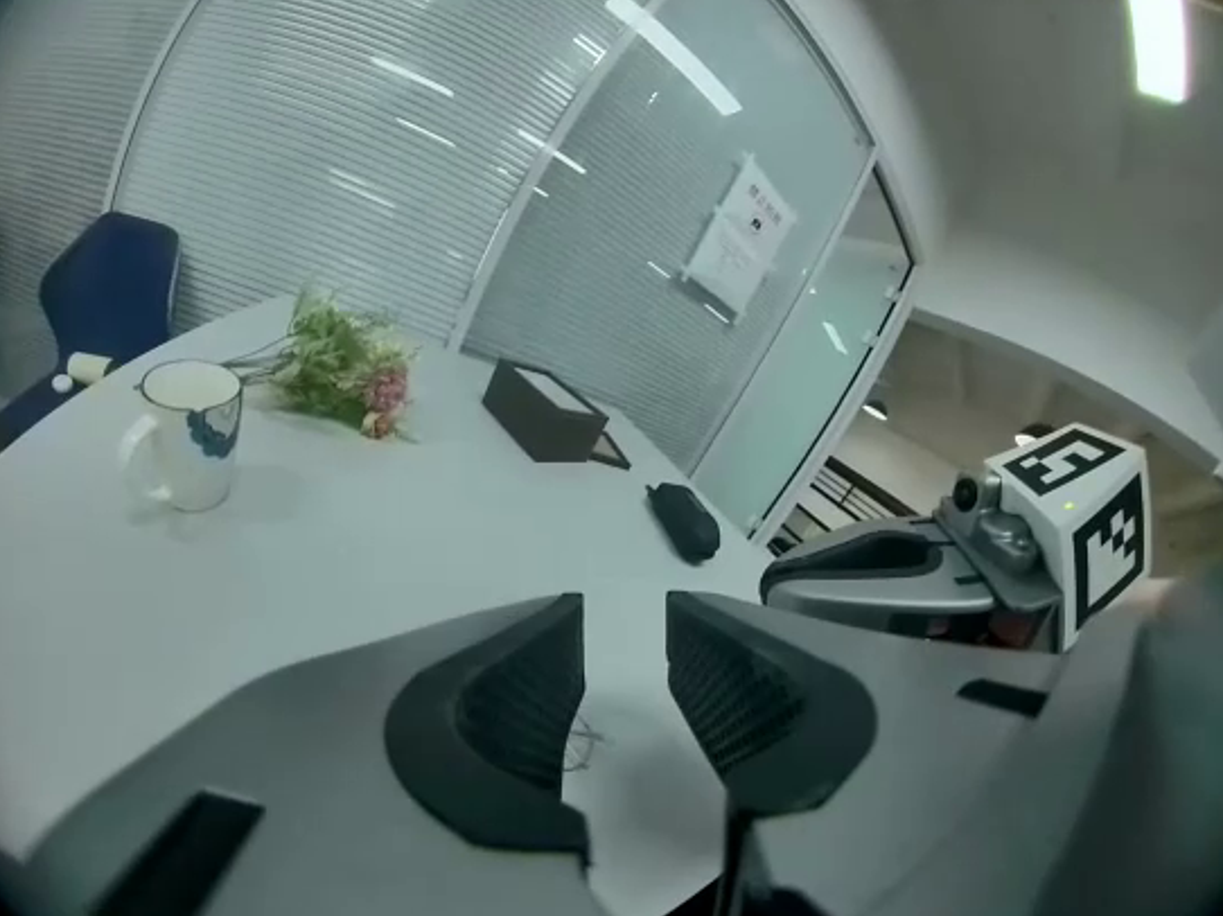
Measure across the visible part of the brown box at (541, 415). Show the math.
Actual span: about 22.9 cm
Edge pixels: (492, 378), (591, 453)
Apparent span = sqrt((591 - 492)^2 + (453 - 378)^2) = 124 px
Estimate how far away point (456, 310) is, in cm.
80.2
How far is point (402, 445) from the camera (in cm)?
38.0
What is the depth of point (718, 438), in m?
1.50
